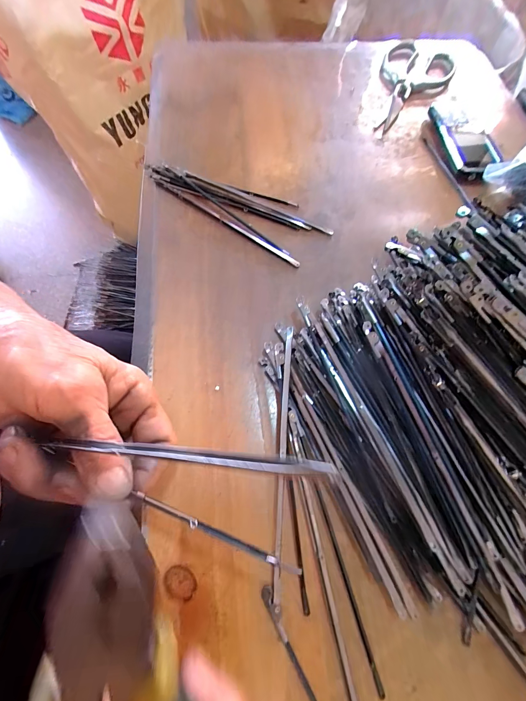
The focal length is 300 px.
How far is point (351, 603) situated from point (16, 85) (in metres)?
0.937

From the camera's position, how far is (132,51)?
0.608 meters

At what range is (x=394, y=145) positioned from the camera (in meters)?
0.368

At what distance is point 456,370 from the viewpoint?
0.641ft

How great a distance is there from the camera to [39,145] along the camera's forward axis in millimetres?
1262

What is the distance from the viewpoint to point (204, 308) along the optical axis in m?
0.268

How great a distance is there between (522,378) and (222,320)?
0.210m

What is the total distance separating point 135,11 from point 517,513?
3.008ft

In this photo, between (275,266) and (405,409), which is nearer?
(405,409)

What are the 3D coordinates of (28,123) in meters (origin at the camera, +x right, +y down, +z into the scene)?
(-0.966, -0.937, 1.241)

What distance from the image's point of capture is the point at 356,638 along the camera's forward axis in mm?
178

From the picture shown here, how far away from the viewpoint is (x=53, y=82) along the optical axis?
542mm

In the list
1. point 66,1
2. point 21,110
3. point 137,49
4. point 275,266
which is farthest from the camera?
point 21,110

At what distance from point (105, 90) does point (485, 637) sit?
0.934m

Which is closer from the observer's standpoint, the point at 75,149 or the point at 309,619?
the point at 309,619

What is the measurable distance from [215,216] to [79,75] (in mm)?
563

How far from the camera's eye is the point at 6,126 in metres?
1.294

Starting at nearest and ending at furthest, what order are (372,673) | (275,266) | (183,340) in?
(372,673) < (183,340) < (275,266)

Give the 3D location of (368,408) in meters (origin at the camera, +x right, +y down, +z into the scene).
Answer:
(0.076, 0.042, 0.217)

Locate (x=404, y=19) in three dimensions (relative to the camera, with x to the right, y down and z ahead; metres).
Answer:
(0.309, -0.727, 0.660)

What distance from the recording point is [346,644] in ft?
0.576

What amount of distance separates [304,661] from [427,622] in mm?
77

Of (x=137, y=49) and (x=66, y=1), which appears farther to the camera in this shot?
(x=137, y=49)
